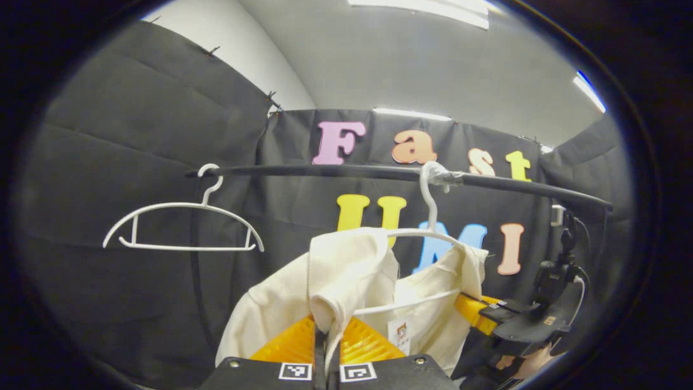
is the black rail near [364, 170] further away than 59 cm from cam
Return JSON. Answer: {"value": false}
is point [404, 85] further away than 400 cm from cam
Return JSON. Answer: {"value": false}
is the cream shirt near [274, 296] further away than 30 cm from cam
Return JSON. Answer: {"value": false}
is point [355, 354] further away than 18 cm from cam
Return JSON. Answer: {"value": false}
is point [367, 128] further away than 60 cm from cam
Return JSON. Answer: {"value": true}
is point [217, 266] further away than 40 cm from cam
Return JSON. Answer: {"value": true}
